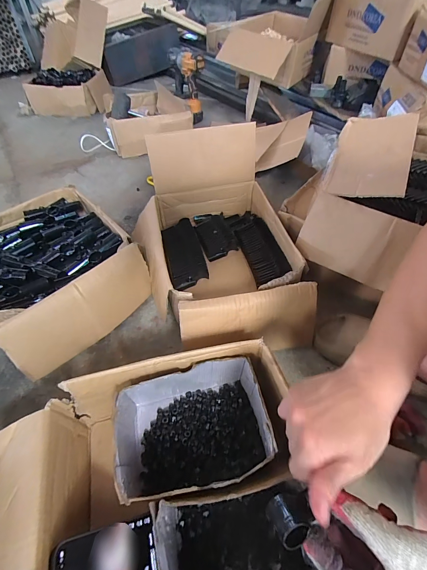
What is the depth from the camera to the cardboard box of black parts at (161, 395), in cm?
41.4
